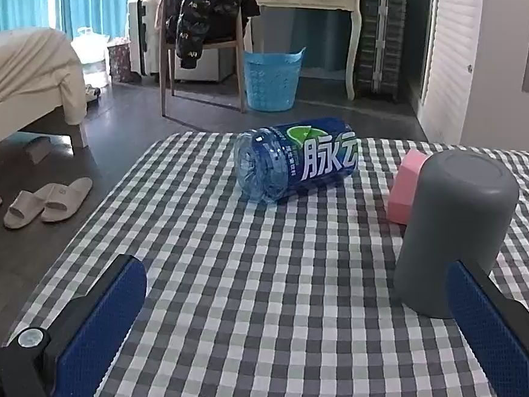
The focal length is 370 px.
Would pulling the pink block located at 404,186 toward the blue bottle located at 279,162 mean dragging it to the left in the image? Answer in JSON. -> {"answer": "yes"}
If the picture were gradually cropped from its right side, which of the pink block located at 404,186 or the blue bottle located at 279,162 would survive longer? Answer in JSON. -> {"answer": "the blue bottle"}
